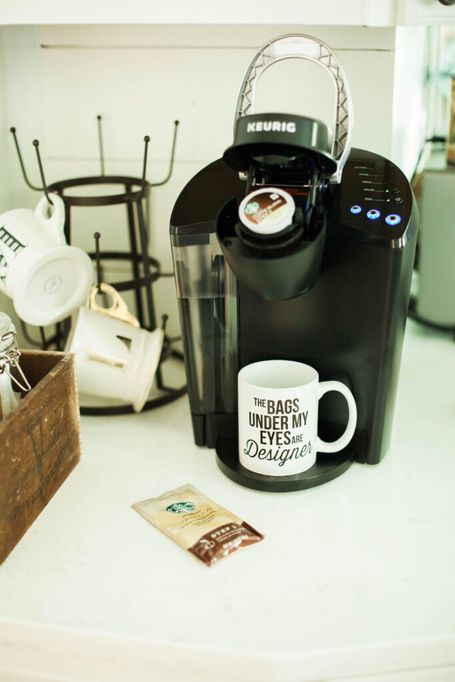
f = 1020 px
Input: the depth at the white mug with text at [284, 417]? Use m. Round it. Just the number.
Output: 0.97
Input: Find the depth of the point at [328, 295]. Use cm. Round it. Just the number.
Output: 100
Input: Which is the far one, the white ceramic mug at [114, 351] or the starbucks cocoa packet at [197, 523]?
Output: white ceramic mug
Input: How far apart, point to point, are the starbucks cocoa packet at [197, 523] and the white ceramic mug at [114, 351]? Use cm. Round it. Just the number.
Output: 26
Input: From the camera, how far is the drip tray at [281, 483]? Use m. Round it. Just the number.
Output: 1.00
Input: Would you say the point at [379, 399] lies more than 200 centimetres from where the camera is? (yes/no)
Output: No.
